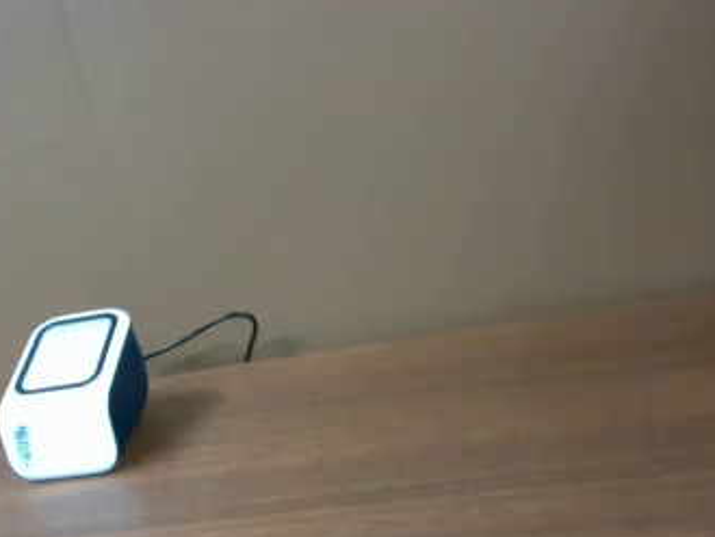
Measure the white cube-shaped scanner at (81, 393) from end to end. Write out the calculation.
Real size ≈ 10.9 cm
Edge pixels: (0, 403), (146, 386)
Size in pixels = √((146 - 0)² + (403 - 386)²) = 147 px
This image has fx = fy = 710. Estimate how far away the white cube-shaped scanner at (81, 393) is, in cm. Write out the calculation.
Distance from the camera = focal length · real size / size in pixels = 710 · 10.9 / 147 = 52.6 cm
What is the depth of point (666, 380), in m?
0.478
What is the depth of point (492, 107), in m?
0.548
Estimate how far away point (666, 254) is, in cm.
59.1
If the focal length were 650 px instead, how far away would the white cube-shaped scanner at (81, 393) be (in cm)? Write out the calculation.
Distance from the camera = focal length · real size / size in pixels = 650 · 10.9 / 147 = 48.2 cm
